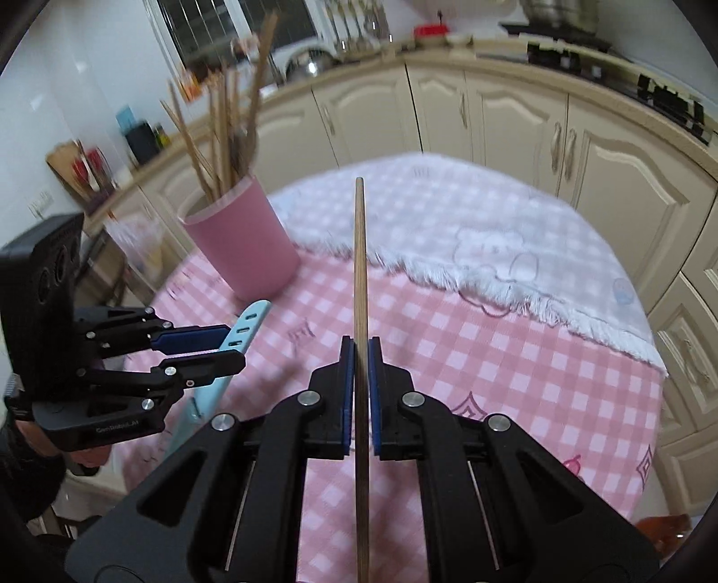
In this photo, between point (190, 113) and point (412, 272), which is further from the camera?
point (190, 113)

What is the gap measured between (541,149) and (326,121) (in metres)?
0.84

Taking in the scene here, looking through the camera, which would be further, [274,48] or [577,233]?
[274,48]

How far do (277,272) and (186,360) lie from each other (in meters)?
0.14

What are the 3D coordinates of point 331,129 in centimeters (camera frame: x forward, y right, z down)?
(107.1, -12.9, -62.8)

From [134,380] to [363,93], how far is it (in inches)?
48.47

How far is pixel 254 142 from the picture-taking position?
0.22m

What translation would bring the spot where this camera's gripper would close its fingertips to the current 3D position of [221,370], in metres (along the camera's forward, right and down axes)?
(0.018, -0.086, 0.021)

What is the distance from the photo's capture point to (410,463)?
139 millimetres

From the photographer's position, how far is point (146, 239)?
0.94 meters

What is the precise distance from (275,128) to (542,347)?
1157 millimetres

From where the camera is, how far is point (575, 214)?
0.22m

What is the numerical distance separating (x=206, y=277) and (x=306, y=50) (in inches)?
53.69

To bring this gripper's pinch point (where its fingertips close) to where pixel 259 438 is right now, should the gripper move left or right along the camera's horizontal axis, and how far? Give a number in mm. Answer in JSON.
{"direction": "left", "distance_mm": 30}

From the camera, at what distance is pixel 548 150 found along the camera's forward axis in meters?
0.55

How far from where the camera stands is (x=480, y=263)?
217 mm

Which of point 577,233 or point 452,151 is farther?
point 452,151

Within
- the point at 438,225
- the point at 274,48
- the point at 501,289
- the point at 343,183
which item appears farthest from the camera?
the point at 274,48

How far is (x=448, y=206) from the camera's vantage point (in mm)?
278

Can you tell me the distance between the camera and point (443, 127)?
38.73 inches

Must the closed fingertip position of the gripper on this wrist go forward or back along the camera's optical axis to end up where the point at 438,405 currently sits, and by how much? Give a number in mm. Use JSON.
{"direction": "back", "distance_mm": 54}

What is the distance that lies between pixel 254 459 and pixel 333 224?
0.890 feet

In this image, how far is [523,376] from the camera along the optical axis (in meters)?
0.15

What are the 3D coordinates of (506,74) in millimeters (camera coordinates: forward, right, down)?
(528, 395, -550)

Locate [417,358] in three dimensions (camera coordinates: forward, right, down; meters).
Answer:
(0.185, 0.039, 0.058)

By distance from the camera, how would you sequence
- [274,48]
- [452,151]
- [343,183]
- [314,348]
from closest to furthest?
[314,348], [343,183], [452,151], [274,48]

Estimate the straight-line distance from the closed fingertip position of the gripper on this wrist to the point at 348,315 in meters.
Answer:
0.10
